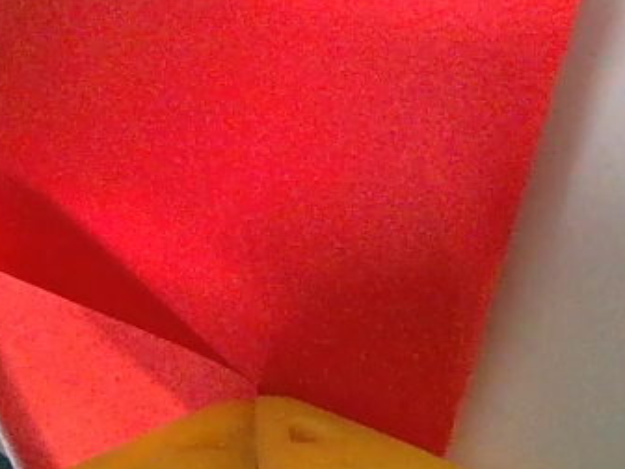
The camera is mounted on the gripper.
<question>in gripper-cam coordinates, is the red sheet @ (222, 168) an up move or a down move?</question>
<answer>Up from the camera's view.</answer>
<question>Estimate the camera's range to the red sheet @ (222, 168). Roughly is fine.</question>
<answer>Maybe 9 centimeters.</answer>
